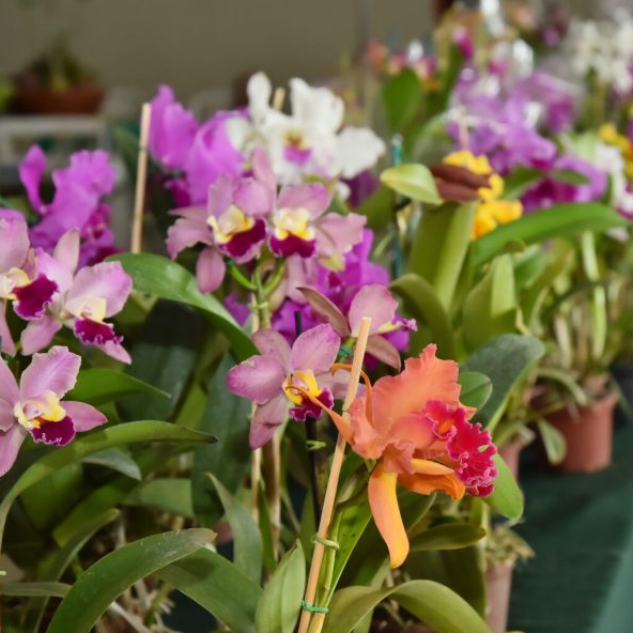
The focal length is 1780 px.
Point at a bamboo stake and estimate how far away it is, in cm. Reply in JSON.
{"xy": [140, 179], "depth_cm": 147.6}
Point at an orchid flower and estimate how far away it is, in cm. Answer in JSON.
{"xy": [417, 442], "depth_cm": 111.8}
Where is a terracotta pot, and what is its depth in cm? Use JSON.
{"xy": [586, 435], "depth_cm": 203.4}
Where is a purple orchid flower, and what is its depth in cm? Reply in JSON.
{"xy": [25, 404], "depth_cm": 115.4}
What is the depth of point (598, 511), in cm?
189.4
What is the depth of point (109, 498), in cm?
140.7
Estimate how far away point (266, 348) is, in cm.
119.9
